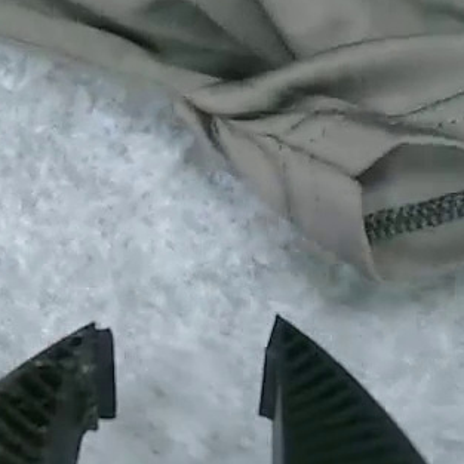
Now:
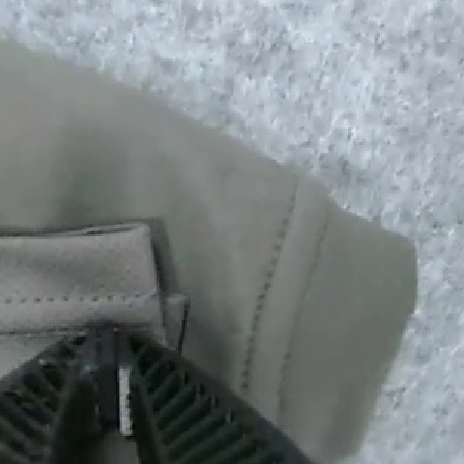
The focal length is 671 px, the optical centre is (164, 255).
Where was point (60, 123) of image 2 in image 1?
out of view
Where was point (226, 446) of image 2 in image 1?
on the gripper
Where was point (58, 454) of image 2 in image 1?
on the gripper
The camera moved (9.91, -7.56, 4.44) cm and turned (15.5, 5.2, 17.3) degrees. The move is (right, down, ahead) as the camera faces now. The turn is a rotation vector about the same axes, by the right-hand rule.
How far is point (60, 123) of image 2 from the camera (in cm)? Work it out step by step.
In image 1: out of view, so can't triangulate
Depth by eye ~ 13.2 cm
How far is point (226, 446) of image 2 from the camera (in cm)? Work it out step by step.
In image 1: it moves with the camera, so can't triangulate
Depth by eye ~ 9.9 cm
